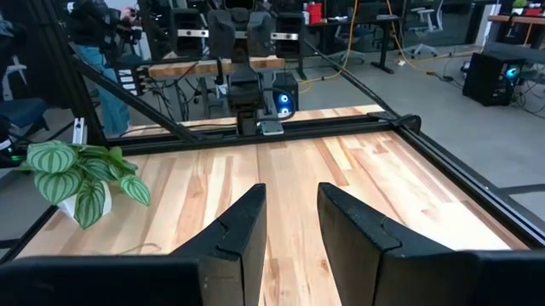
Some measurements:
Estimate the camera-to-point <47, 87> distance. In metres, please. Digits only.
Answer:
3.07
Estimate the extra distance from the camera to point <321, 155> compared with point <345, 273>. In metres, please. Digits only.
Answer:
0.53
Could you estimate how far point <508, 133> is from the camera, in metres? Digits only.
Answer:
2.45
